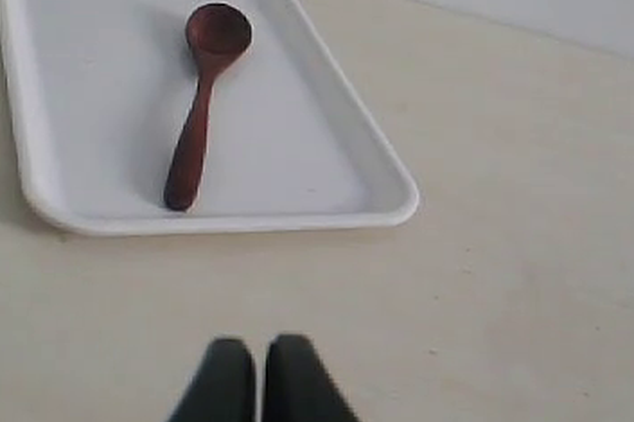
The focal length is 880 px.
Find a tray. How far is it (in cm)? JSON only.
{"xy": [97, 61], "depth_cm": 49.6}
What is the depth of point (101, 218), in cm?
39.4
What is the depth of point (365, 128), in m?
0.491
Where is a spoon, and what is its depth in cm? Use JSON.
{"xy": [218, 31], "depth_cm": 51.8}
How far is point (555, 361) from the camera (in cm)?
39.0
